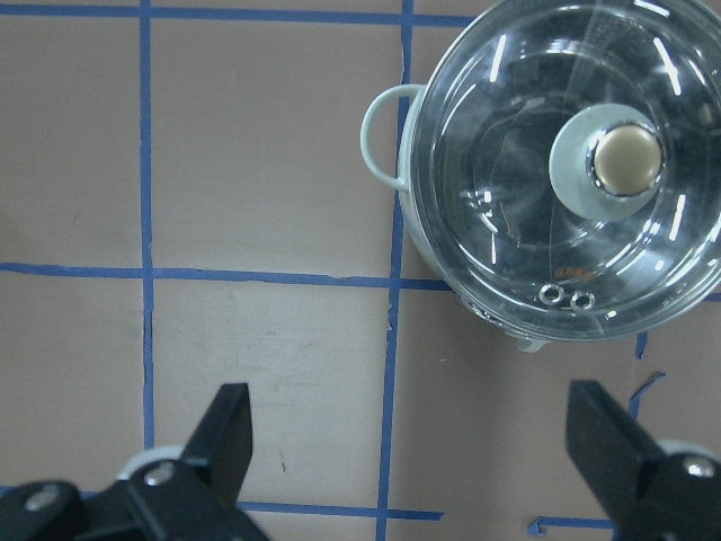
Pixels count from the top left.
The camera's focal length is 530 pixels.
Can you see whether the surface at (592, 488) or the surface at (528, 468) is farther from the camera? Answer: surface at (528, 468)
